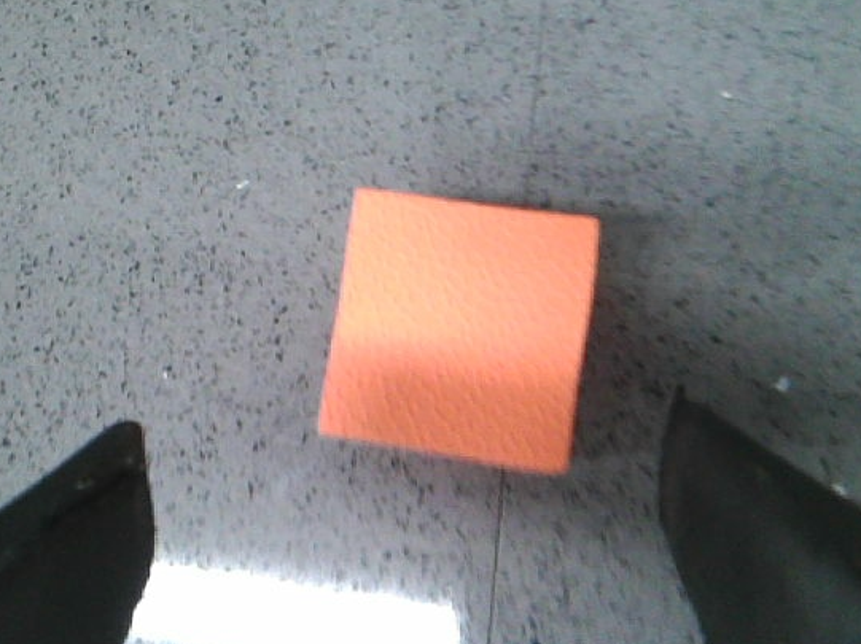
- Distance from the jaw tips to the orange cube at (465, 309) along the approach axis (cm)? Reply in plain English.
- The orange cube at (465, 309): 7.3 centimetres.
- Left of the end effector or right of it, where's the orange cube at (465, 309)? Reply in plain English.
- Right, no doubt.
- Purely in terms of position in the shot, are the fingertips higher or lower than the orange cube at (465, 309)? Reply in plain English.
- The fingertips are lower in the shot.
